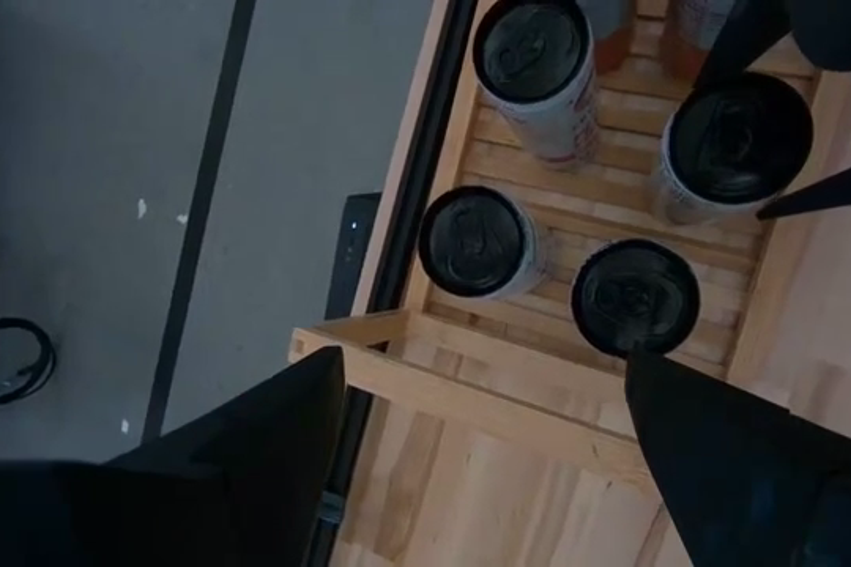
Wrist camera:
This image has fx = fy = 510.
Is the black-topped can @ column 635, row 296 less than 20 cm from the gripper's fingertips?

yes

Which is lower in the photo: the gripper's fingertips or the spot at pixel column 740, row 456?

the spot at pixel column 740, row 456

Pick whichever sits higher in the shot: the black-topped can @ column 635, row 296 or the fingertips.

the black-topped can @ column 635, row 296

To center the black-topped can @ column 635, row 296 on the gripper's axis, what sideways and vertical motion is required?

right by 7.0 cm, down by 2.5 cm

